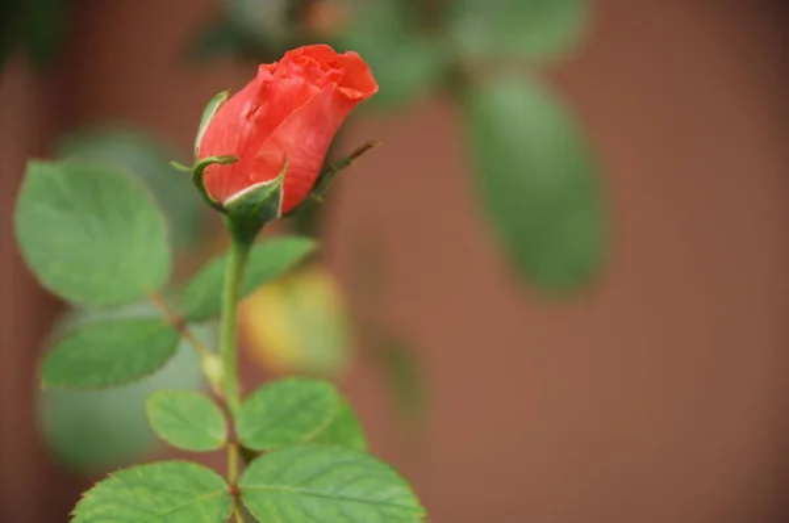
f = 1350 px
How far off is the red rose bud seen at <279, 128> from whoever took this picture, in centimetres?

about 28.0 centimetres

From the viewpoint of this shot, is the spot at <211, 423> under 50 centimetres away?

yes

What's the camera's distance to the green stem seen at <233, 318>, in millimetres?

about 328 millimetres

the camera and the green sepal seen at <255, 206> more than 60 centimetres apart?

no

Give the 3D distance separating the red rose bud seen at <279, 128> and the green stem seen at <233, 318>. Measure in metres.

about 0.065 metres

